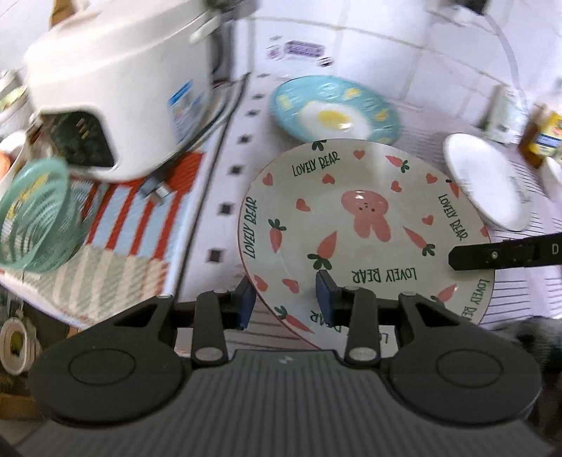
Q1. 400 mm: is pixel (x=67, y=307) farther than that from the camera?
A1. no

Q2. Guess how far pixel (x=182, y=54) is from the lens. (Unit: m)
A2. 0.227 m

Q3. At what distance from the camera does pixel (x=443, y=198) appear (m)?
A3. 0.196 m

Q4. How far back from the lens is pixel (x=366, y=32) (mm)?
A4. 352 mm

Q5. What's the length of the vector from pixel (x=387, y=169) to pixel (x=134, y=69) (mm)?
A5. 247 mm

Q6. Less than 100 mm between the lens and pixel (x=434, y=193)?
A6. no

